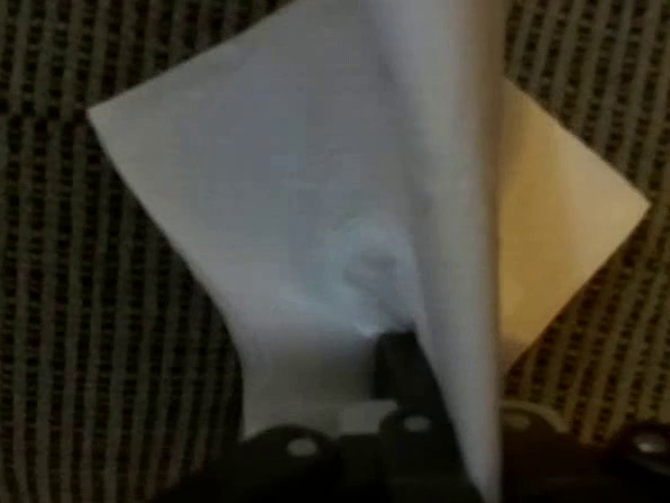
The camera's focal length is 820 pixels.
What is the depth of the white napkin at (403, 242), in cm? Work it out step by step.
Real size ≈ 7.9 cm
Edge pixels: (234, 341), (578, 142)
Size in pixels = √((578 - 234)² + (341 - 142)²) = 397 px
Distance = focal length × real size / size in pixels = 820 × 7.9 / 397 = 16.3 cm
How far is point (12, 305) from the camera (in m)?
0.168
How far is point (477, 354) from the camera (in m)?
0.131
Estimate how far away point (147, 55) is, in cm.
15.8
